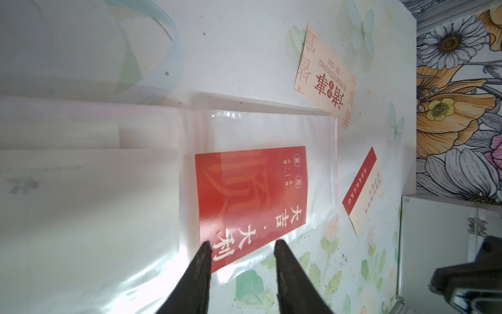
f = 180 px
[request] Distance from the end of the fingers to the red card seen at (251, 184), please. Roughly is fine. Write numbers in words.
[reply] Eight centimetres.
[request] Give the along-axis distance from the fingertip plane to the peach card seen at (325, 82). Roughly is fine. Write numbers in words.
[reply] Twenty-one centimetres.
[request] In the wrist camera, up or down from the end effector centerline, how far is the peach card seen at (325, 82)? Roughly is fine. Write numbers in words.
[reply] Six centimetres up.
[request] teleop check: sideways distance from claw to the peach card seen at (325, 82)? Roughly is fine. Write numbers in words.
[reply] Twelve centimetres right.
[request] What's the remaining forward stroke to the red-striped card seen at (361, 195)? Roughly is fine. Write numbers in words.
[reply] Twenty centimetres.
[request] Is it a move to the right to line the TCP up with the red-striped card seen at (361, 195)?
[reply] Yes.
